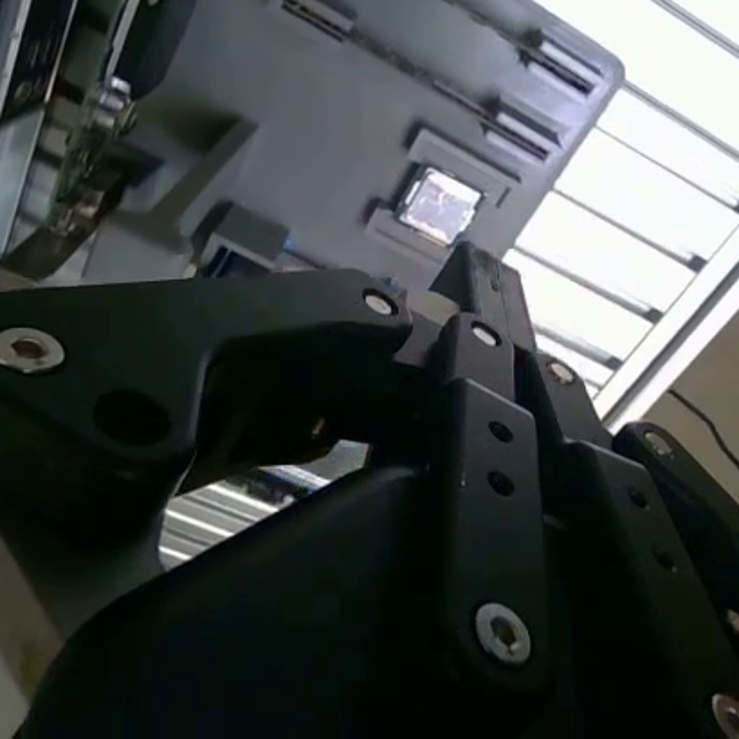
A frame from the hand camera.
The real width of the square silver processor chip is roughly 3.5 centimetres.
